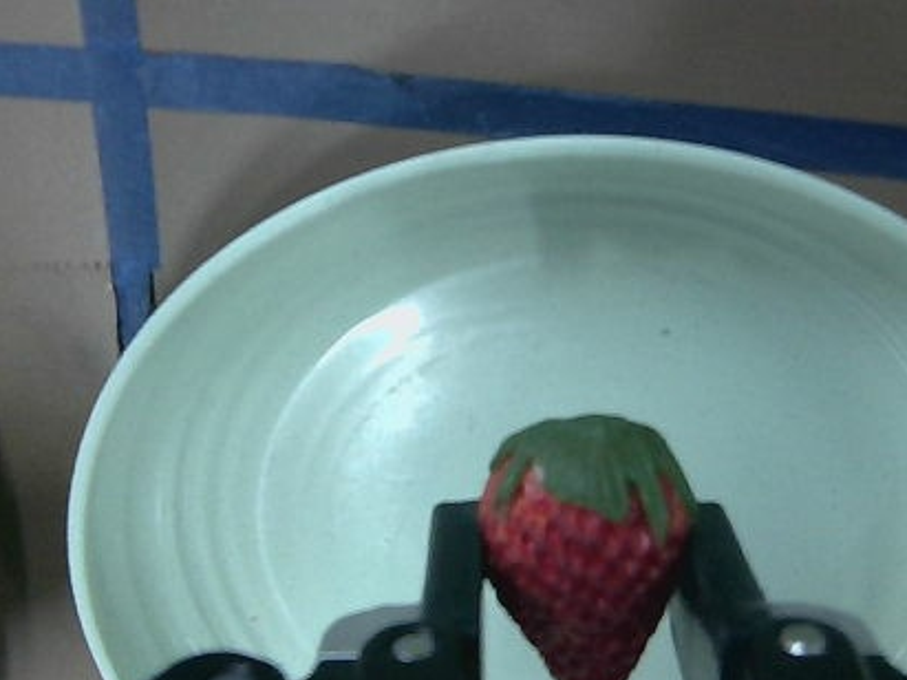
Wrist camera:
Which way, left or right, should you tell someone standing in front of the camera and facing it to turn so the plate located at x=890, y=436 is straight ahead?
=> left
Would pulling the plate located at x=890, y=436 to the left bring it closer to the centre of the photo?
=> yes
